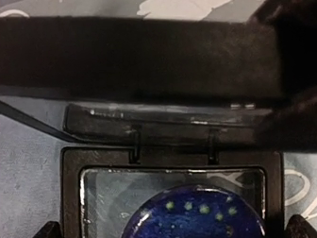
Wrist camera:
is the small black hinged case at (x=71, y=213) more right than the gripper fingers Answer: No.
